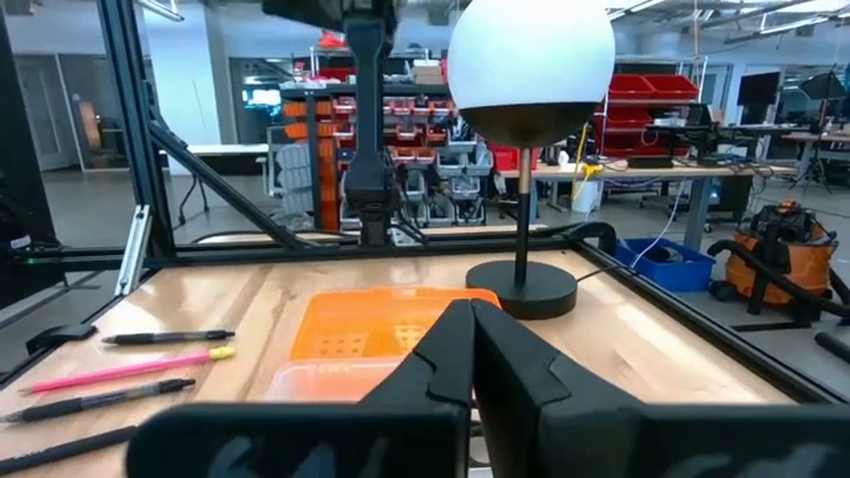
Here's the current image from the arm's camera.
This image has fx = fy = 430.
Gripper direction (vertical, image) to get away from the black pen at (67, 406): up.
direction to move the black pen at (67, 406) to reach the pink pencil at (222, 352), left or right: right
